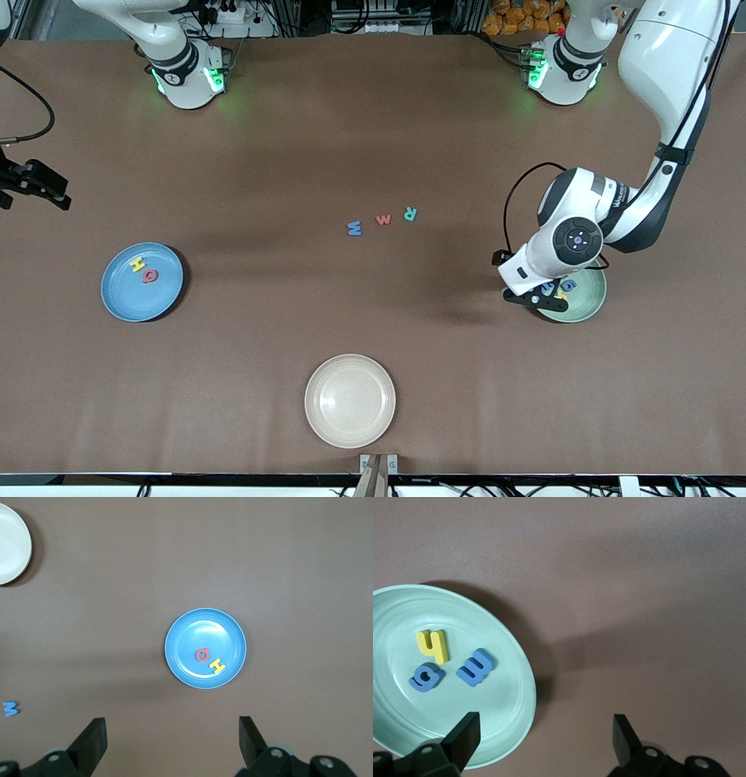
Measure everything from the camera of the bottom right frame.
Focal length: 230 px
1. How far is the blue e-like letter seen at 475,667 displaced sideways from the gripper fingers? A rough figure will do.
Estimate: 7 cm left.
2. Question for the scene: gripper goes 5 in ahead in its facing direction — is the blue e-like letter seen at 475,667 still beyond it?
No
